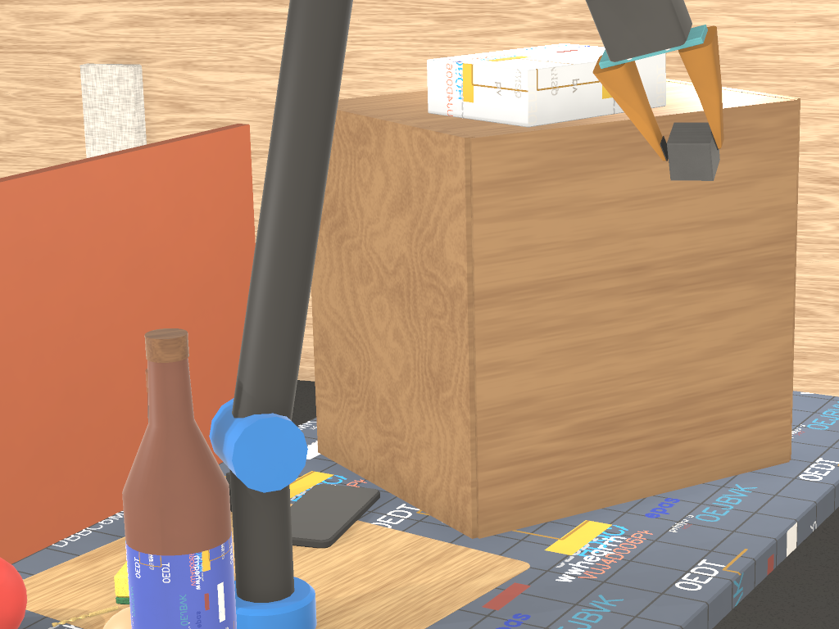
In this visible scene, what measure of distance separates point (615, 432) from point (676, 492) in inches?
4.04

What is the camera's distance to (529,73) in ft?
5.417

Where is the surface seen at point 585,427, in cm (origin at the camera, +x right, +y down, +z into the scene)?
(15.9, 10.8, 174.1)

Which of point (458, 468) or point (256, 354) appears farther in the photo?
point (458, 468)

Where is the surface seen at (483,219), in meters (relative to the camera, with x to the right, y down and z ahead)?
(0.058, -0.085, 1.633)

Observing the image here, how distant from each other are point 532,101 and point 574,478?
14.37 inches

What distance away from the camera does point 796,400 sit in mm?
2097

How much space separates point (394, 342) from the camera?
177.6 centimetres

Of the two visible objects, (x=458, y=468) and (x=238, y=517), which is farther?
(x=458, y=468)

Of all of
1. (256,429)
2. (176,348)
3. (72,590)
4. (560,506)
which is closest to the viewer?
(176,348)

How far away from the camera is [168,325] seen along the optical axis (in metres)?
2.365

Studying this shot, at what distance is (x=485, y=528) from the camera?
170.3 centimetres

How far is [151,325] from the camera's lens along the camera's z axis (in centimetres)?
233.5

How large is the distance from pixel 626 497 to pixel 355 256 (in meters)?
0.359

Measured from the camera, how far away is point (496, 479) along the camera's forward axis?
1699 mm

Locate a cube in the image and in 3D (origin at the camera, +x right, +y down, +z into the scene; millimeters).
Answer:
(692, 152), at (231, -137, 1539)

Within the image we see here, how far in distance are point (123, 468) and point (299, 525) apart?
2.128 ft

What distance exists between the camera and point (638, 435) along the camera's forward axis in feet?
5.831
